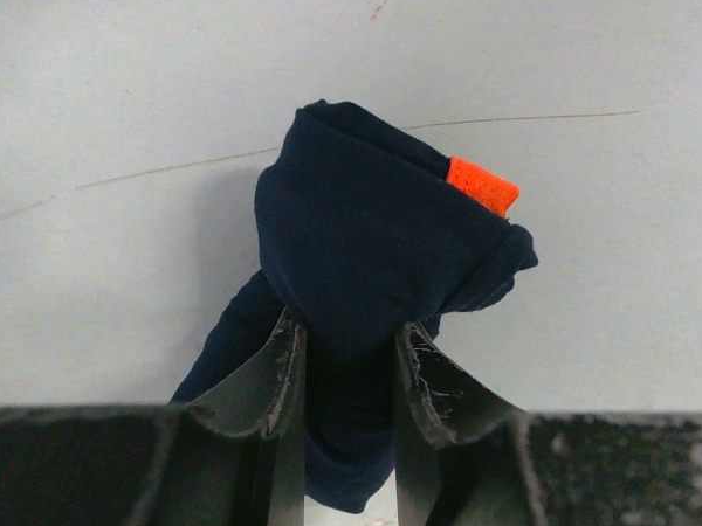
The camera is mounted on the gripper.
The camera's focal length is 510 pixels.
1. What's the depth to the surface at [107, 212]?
17.3 cm from the camera.
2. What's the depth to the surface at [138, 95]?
17.2 cm from the camera.
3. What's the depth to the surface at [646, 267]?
15.8 cm from the camera.
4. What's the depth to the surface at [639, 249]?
15.8 cm from the camera.
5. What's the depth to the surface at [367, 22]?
16.5 cm from the camera.
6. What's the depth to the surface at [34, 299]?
17.6 cm from the camera.
